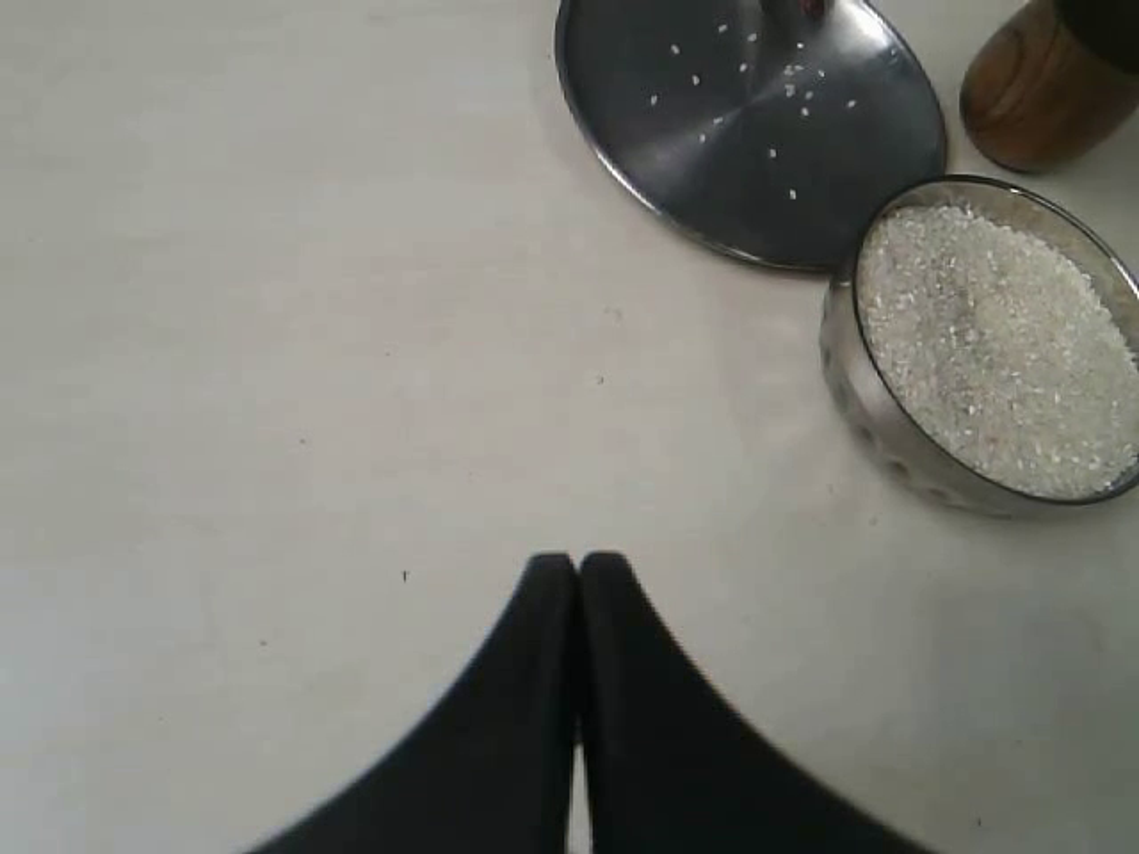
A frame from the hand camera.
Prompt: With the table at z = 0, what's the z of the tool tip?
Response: ~191 millimeters

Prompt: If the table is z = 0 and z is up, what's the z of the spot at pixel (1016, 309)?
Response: ~48 millimeters

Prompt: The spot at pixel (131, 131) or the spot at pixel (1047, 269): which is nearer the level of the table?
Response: the spot at pixel (131, 131)

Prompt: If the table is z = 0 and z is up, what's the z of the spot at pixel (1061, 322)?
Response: ~51 millimeters

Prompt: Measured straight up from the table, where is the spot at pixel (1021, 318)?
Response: ~48 millimeters

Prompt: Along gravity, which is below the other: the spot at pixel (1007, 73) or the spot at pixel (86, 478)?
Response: the spot at pixel (86, 478)

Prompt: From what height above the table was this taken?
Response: ~309 millimeters

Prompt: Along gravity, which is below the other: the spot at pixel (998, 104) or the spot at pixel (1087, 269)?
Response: the spot at pixel (998, 104)

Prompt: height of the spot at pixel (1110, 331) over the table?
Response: ~53 millimeters

